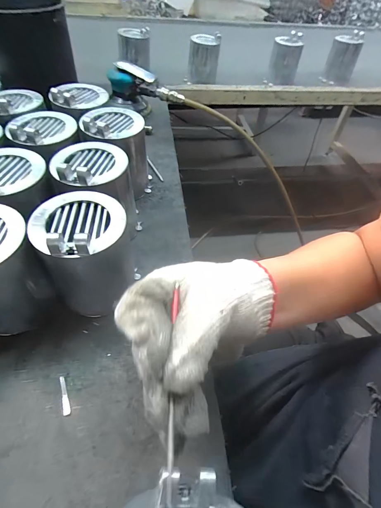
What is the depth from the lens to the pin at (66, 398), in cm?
26.8
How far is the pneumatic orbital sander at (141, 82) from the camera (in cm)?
59.9
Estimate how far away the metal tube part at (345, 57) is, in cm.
87.6
